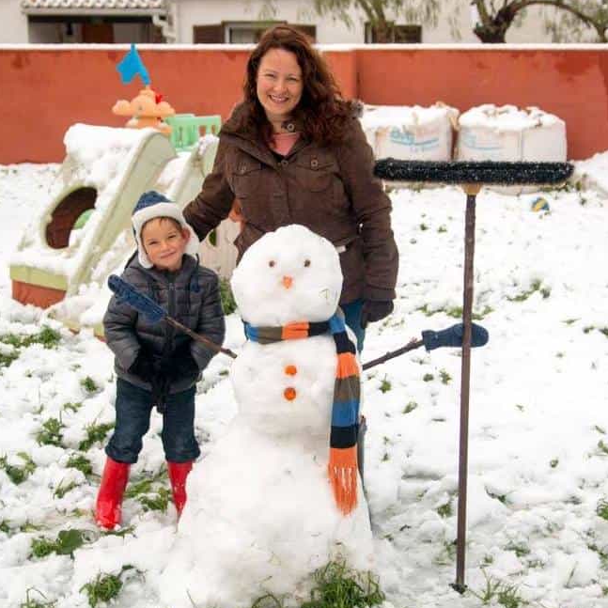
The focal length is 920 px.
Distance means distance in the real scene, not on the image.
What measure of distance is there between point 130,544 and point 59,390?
1686mm

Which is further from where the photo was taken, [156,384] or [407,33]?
[407,33]

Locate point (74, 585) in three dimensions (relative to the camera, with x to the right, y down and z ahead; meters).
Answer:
(-0.72, 0.89, 2.91)

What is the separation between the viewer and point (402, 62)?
38.1 feet

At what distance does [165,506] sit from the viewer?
3.45m

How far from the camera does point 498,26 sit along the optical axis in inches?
603

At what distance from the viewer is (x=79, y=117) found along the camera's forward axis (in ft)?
41.3

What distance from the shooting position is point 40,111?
1268 centimetres

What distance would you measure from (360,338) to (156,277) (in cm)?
74

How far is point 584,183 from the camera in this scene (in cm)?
960

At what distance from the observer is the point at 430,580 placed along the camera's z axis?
2968mm

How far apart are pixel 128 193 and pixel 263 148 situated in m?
3.22

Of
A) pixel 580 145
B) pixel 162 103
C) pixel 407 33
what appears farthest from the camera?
pixel 407 33

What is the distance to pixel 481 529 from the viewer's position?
3296 mm

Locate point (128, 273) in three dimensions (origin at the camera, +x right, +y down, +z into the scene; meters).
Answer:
(-0.62, -0.11, 3.26)

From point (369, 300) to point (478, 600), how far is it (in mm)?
990

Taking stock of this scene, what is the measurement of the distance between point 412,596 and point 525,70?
9.29 meters

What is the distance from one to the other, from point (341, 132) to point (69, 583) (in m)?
1.67

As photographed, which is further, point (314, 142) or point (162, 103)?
point (162, 103)

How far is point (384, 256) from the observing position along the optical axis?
2.95m

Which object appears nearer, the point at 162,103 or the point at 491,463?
the point at 491,463

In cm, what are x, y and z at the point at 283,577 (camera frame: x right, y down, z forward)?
(-6, 80, 269)

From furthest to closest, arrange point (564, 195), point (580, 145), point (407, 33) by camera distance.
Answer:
point (407, 33) > point (580, 145) > point (564, 195)
